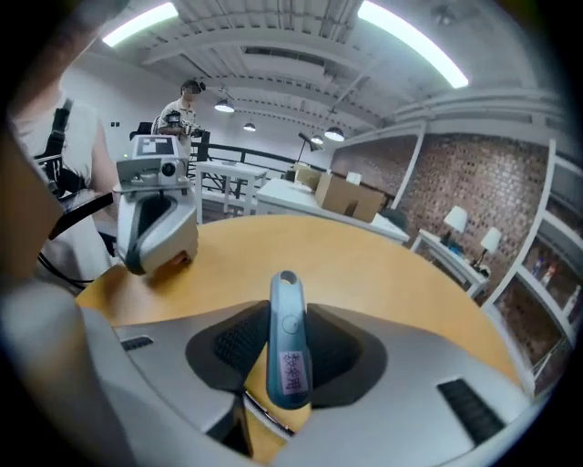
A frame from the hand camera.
How far from the camera would you say the handle at <288, 339> is? Roughly is fine. Spell it out.

nine centimetres

Tell me which of the surface at <201, 280> and the surface at <301, 339> is more distant from the lens.

the surface at <201, 280>

distance camera the surface at <250, 126>
Roughly is fine. Spell it out.

four hundred four centimetres

Please estimate how far the surface at <305, 191> lies from the handle at <288, 339>. Roughly is fine. Spell it out.

eighty centimetres

